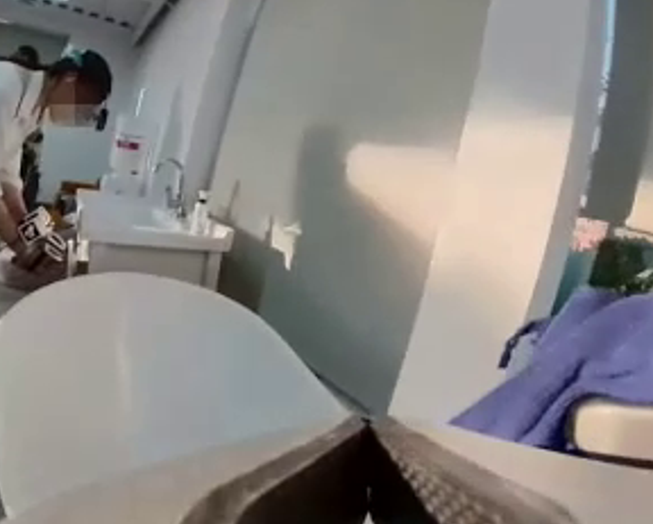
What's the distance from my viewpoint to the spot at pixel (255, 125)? about 151.7 centimetres
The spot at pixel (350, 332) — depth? about 99.5 centimetres
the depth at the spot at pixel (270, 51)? about 149.0 centimetres
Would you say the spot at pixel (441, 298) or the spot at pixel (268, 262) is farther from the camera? the spot at pixel (268, 262)
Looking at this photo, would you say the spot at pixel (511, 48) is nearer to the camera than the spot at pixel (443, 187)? yes
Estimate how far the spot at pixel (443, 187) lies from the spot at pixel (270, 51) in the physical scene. about 121.6 centimetres
